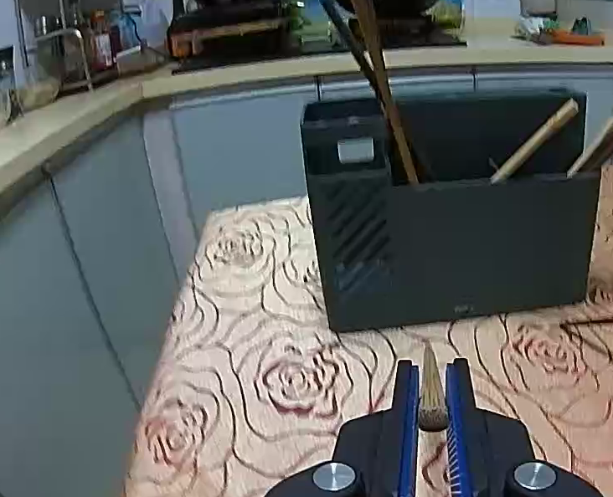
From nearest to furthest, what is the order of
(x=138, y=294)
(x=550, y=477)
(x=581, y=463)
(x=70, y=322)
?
(x=550, y=477)
(x=581, y=463)
(x=70, y=322)
(x=138, y=294)

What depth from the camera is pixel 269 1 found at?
4.092 feet

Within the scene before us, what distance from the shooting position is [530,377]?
0.32 metres

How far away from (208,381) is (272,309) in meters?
0.10

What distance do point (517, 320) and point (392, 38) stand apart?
107.6 cm

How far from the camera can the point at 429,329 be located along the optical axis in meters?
0.38

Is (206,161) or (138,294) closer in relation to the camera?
(138,294)

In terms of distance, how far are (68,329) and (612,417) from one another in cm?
83.3

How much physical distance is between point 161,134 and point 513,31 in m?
1.15

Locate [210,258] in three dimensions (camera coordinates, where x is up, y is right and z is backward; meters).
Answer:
(-0.010, -0.103, -0.545)

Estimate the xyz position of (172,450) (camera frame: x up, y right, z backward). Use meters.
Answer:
(-0.129, -0.093, -0.312)

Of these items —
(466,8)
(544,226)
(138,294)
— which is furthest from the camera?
(466,8)

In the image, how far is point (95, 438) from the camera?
2.804ft

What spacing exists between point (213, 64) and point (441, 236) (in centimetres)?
104.6

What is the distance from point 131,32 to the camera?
1473 mm

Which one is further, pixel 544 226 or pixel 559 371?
pixel 544 226

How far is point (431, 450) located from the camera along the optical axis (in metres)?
0.28

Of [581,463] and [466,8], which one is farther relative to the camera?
[466,8]

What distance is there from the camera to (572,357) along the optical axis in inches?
12.69

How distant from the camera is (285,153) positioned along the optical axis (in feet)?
4.08

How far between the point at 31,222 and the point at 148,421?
559mm

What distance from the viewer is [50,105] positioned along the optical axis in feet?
3.93

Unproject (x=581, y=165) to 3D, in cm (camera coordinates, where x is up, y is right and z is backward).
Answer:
(6.3, 20.1, -34.0)
